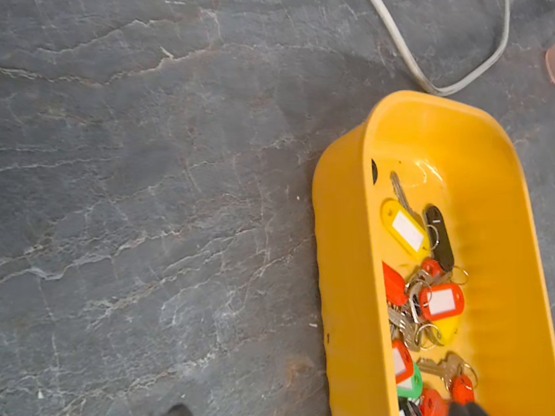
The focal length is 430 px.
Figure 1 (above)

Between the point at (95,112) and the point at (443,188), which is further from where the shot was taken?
the point at (443,188)
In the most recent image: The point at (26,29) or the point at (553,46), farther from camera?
the point at (553,46)
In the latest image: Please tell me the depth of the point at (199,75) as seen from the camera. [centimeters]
24.3 cm
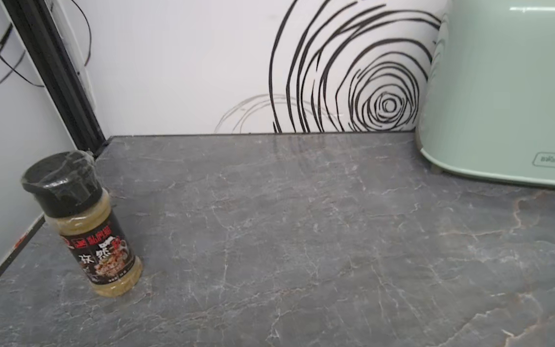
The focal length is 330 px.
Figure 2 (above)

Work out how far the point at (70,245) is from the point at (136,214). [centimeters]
10.8 cm
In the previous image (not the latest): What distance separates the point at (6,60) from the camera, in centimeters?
19.6 cm
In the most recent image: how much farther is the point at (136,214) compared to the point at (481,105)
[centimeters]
4.7 cm
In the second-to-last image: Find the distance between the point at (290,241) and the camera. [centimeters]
25.9 cm
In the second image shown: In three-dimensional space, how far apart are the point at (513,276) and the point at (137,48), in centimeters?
47.6 cm
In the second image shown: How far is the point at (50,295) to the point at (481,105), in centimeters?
39.8 cm
